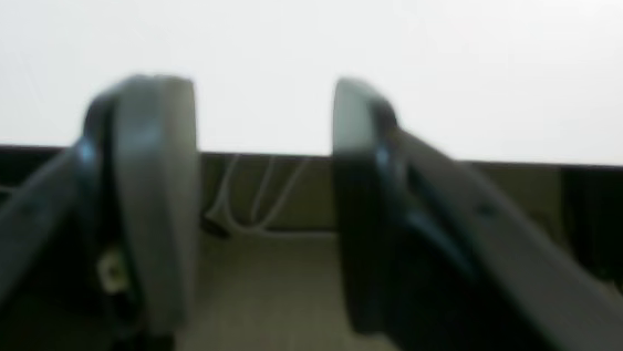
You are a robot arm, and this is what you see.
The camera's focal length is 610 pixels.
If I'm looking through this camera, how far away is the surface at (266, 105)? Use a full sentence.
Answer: The distance from the camera to the surface at (266, 105) is 179 mm.
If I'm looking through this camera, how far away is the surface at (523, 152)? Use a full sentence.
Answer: The distance from the camera to the surface at (523, 152) is 193 mm.
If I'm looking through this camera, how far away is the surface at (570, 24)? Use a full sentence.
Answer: The distance from the camera to the surface at (570, 24) is 190 mm.
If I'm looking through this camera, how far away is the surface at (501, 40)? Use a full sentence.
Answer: The distance from the camera to the surface at (501, 40) is 187 mm.
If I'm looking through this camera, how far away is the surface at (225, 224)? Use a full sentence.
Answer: The distance from the camera to the surface at (225, 224) is 942 mm.
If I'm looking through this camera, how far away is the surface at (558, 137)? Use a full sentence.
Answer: The distance from the camera to the surface at (558, 137) is 194 mm.
